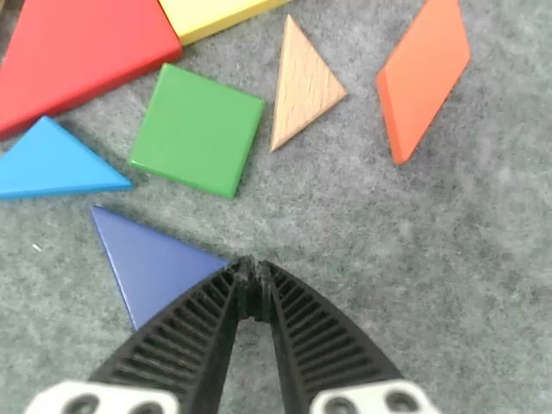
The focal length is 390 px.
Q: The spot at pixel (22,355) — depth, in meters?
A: 0.123 m
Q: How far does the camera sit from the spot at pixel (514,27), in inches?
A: 6.3 in
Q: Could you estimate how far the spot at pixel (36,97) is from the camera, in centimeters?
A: 12.1 cm
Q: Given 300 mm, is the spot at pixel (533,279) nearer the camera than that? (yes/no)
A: yes
